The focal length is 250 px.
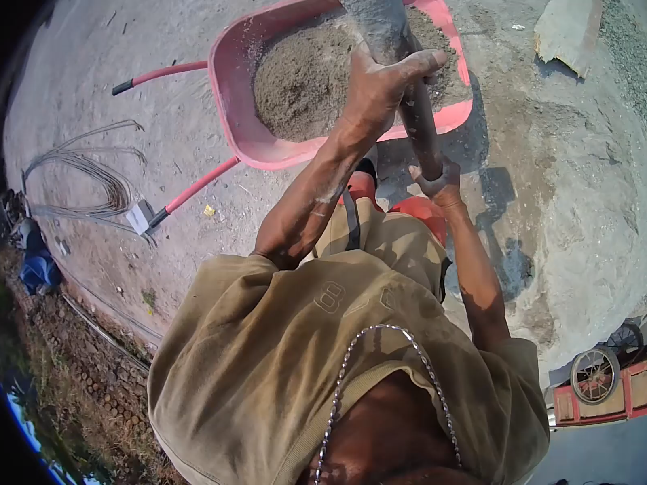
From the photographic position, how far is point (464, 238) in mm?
384

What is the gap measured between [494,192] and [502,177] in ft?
0.317

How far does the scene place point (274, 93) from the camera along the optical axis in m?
0.725

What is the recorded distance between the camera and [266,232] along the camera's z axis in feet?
0.964

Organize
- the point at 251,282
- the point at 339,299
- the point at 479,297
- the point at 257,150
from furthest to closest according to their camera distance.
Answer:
the point at 257,150 > the point at 479,297 > the point at 339,299 > the point at 251,282

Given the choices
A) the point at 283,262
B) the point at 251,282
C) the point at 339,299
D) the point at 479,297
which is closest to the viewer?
the point at 251,282

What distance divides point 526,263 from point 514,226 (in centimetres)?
20.5

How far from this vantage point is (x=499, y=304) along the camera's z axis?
0.330 meters

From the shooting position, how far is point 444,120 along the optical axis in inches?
27.89

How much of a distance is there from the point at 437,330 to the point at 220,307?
0.226 m

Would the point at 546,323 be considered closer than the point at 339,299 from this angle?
No

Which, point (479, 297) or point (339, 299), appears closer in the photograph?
point (339, 299)

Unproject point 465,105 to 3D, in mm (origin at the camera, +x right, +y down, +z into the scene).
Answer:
(460, -463, 644)

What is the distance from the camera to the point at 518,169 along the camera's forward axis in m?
0.958

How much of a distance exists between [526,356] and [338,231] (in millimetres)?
405

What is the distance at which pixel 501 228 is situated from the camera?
103.0 cm

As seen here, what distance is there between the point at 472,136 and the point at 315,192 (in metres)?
1.156

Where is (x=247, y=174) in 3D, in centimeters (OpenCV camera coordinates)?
(-41.1, -35.7, 125.6)

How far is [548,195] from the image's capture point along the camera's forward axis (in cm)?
93.1

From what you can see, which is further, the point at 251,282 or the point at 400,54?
the point at 251,282

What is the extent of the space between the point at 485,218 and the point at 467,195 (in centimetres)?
15.6

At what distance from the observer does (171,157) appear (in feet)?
3.986

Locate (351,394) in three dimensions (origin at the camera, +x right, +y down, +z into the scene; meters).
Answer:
(0.016, 0.103, 0.146)
